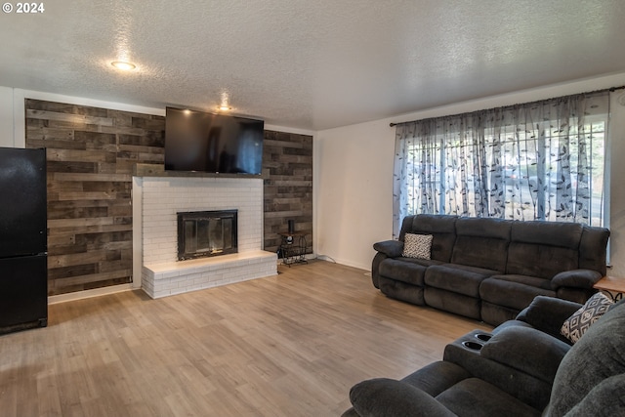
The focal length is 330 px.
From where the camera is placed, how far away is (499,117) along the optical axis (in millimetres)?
3977

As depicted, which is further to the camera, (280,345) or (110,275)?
(110,275)

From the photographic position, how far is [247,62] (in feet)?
9.68

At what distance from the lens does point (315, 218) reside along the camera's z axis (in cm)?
671

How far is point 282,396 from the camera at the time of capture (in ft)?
7.31

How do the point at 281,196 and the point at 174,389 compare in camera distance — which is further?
the point at 281,196

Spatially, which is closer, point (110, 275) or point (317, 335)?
point (317, 335)

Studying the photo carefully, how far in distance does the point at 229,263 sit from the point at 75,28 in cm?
333

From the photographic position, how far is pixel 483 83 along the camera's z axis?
3.58m

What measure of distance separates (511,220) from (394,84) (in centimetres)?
212

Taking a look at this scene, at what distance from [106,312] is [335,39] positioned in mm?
3748

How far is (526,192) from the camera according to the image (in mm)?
3812

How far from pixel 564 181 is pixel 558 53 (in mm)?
1433

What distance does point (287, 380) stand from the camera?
242 centimetres

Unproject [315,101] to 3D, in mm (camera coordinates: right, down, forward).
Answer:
(45, -1412, 4285)

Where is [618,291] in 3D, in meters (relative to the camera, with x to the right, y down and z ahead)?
(2.44, 0.66, 2.59)

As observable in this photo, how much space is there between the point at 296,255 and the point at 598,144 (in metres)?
4.72

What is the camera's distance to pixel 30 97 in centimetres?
383

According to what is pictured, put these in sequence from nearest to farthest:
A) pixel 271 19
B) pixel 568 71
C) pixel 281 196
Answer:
1. pixel 271 19
2. pixel 568 71
3. pixel 281 196

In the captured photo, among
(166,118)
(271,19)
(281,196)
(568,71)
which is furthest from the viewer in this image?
(281,196)

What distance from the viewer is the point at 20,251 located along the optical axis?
3.24 m

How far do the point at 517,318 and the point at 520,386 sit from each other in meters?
1.00

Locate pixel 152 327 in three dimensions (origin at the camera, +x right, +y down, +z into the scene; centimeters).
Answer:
(-163, 122, 333)
